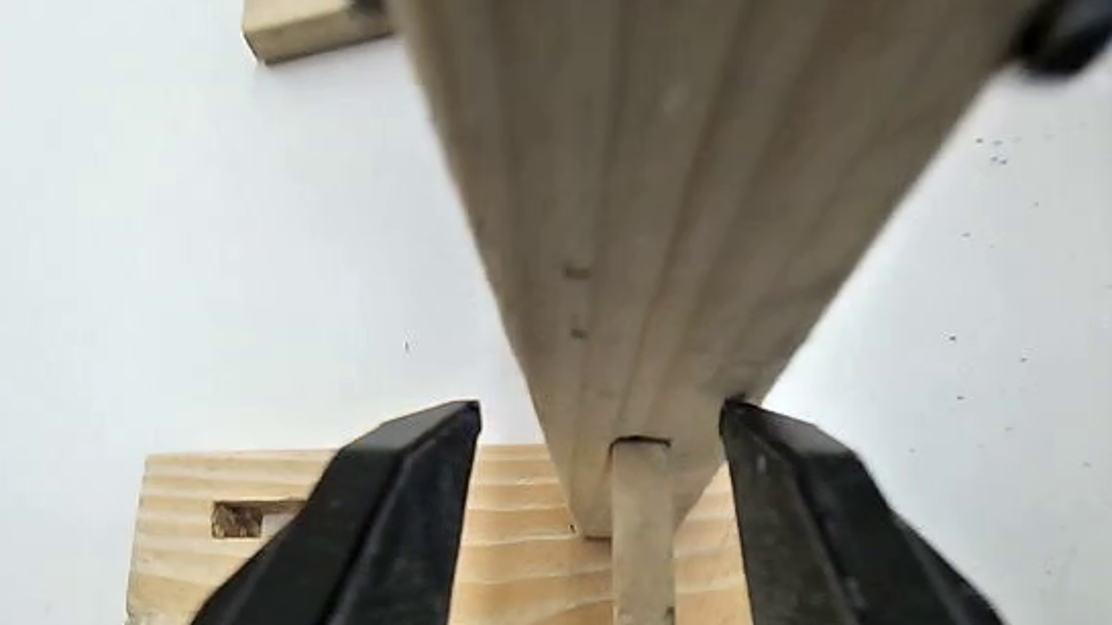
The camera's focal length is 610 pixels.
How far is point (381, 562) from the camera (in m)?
0.064
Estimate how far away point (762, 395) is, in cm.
10.1
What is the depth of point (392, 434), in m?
0.078
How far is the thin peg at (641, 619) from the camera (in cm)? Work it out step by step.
Physical size ≈ 1.0 cm
Edge pixels: (613, 620), (674, 619)
Size in the image = √((674 − 613)² + (620 − 619)²) = 61 px
Distance = focal length × physical size ÷ size in the image = 610 × 1.0 ÷ 61 = 10.0 cm
